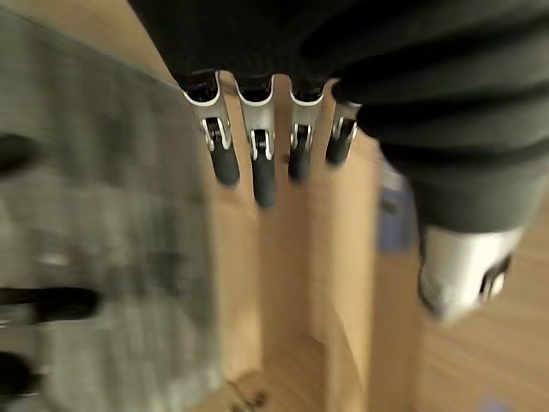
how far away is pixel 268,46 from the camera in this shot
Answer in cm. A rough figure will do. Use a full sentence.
In camera coordinates, pixel 268,46 has a depth of 6 centimeters.
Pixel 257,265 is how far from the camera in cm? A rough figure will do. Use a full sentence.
From the look of it, pixel 257,265 is 78 centimeters from the camera.
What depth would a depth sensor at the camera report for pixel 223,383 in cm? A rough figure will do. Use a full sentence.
Seen from the camera, pixel 223,383 lies at a depth of 80 centimeters.
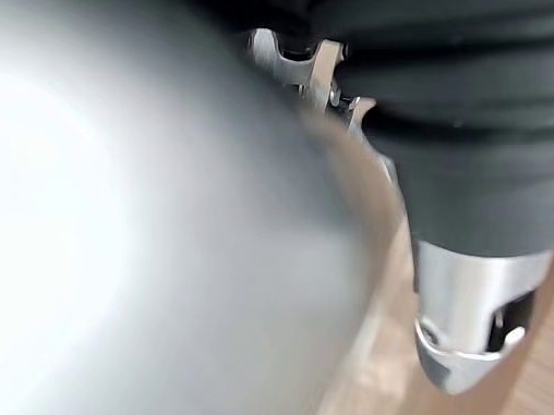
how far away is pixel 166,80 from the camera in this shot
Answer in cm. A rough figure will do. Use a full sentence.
In camera coordinates, pixel 166,80 has a depth of 10 centimeters.
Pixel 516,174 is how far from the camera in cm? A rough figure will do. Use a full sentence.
From the look of it, pixel 516,174 is 5 centimeters from the camera.
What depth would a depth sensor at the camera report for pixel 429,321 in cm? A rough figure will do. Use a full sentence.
Seen from the camera, pixel 429,321 lies at a depth of 7 centimeters.
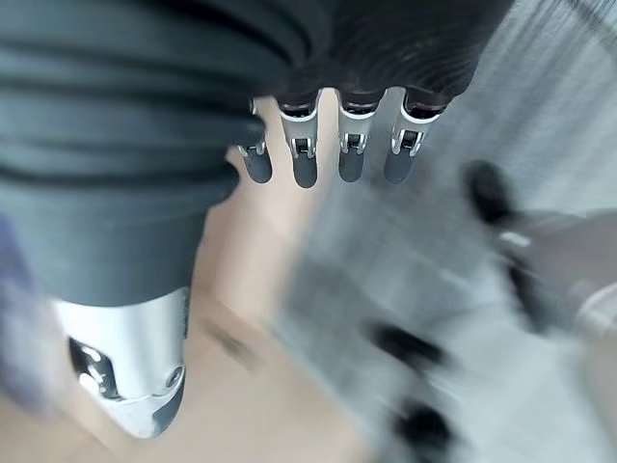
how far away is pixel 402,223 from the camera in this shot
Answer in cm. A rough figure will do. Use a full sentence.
In camera coordinates, pixel 402,223 has a depth of 64 centimeters.
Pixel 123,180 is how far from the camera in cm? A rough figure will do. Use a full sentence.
From the look of it, pixel 123,180 is 5 centimeters from the camera.
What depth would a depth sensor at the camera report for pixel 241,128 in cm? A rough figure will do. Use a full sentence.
Seen from the camera, pixel 241,128 lies at a depth of 6 centimeters.
